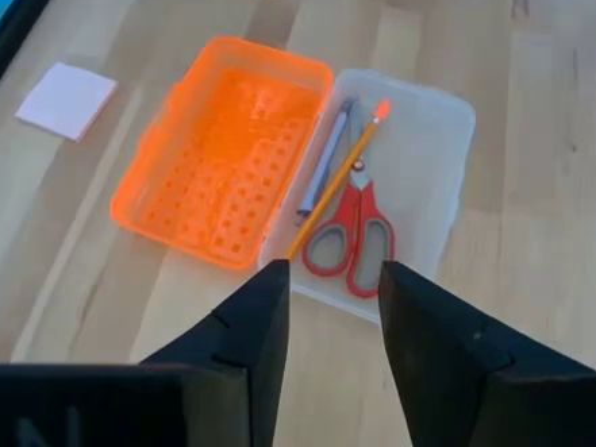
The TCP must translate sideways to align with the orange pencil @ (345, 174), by 1.3 inches right.
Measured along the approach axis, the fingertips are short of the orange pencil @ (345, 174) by 11.4 inches.
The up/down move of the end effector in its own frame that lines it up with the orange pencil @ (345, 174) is 2.1 inches down.
